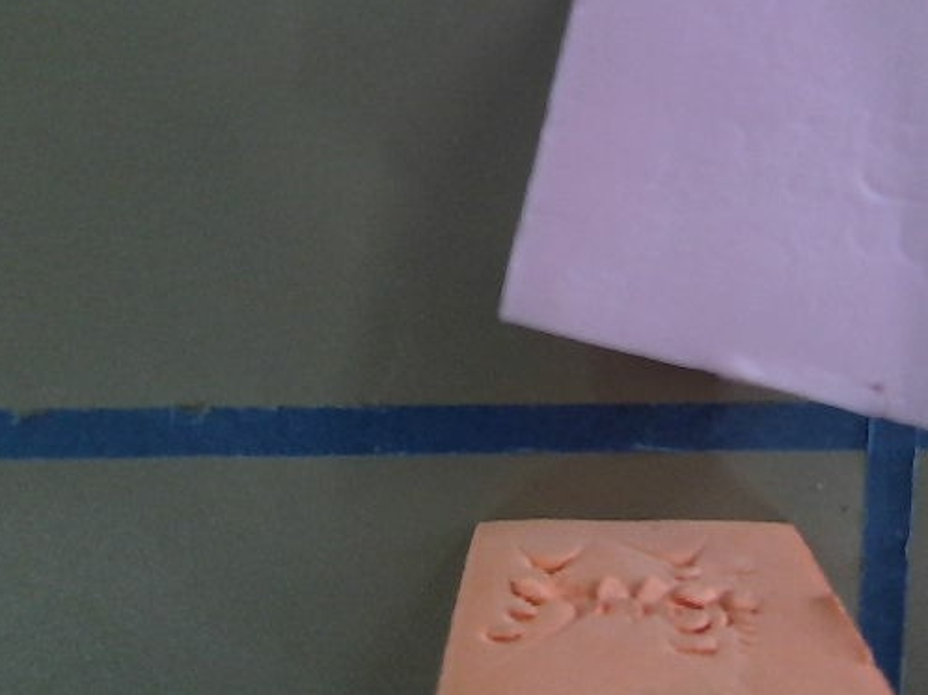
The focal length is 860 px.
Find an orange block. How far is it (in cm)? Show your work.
Location: (604, 630)
Opposite edges: (451, 631), (858, 631)
Span in the image = 858 - 451 = 407 px
Physical span ~ 5.8 cm
Distance = focal length * physical span / span in the image = 860 * 5.8 / 407 = 12.3 cm
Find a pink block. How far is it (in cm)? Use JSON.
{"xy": [832, 77], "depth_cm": 9.8}
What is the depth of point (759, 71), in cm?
9.8
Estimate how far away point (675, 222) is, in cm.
10.0
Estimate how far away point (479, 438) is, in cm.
16.6
